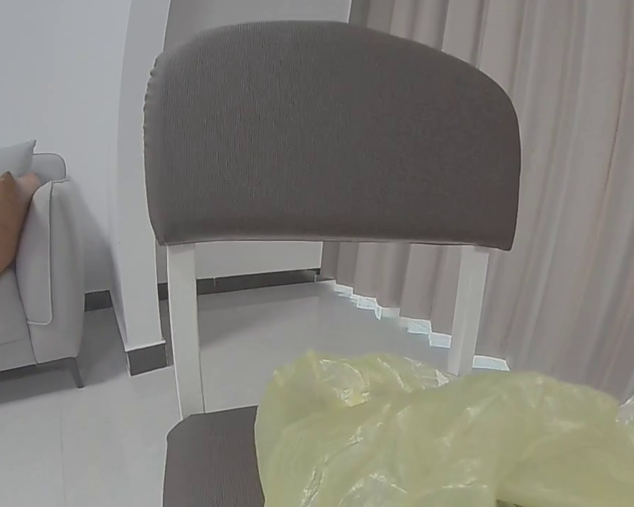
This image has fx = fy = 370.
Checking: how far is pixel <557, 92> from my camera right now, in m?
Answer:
Roughly 1.198 metres from the viewpoint.
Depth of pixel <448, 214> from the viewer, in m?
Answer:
Around 0.370 metres.
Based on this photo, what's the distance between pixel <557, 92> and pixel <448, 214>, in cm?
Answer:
I get 125.1 centimetres.
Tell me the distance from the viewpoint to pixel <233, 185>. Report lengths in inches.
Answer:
About 12.0 inches from the camera.
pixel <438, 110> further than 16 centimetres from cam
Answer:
Yes
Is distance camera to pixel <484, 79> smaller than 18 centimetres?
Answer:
No
